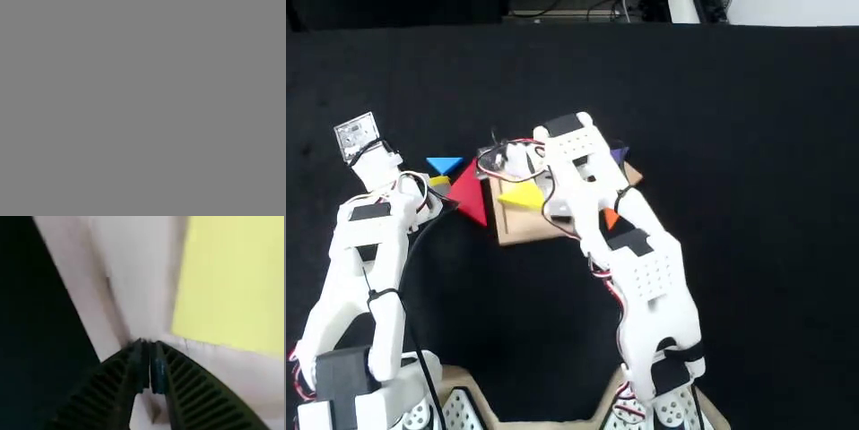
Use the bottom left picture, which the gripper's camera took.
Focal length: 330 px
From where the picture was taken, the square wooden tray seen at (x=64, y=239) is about 11.2 cm away.
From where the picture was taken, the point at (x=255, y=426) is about 8.8 cm away.
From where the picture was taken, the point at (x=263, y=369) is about 12.7 cm away.
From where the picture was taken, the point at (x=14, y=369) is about 14.7 cm away.
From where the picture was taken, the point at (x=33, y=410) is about 15.7 cm away.
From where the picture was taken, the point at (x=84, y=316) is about 12.7 cm away.
